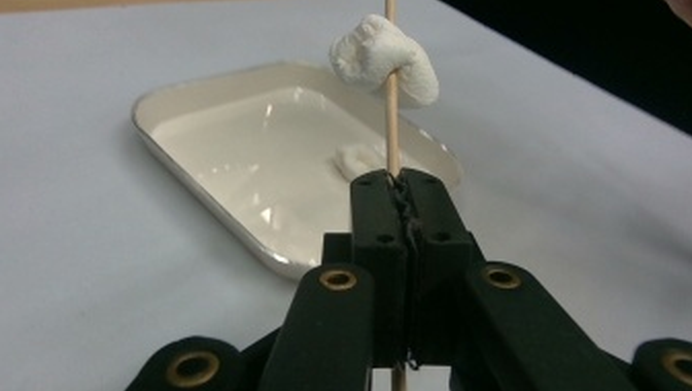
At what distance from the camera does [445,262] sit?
0.080 meters

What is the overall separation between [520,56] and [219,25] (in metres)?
0.350

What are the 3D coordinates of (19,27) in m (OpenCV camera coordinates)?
(-0.215, -0.111, 0.291)

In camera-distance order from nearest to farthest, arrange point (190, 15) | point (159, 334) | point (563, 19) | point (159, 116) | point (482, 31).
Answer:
point (159, 334) → point (159, 116) → point (190, 15) → point (482, 31) → point (563, 19)

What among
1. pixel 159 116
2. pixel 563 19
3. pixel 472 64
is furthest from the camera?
pixel 563 19

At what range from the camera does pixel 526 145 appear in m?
0.360

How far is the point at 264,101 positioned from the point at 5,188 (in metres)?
0.152

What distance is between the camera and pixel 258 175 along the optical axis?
243 millimetres

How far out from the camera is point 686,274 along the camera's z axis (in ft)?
0.944

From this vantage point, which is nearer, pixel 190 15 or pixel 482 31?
pixel 190 15

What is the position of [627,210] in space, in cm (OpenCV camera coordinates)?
(20.8, 1.1, 32.7)

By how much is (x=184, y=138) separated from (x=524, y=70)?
38.9 centimetres

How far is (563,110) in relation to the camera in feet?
1.430

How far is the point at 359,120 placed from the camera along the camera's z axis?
30.9 cm

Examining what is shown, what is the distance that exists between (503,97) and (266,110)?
239 mm

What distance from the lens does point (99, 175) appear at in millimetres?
216

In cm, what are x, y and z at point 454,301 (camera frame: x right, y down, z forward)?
(1.9, 1.9, 8.0)

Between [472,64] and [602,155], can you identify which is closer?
[602,155]

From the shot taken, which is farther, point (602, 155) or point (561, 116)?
point (561, 116)

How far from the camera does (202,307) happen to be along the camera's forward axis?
179 mm

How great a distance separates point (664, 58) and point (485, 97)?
1.666ft

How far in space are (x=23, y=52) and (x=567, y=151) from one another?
0.400m

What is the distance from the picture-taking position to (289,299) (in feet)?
0.634
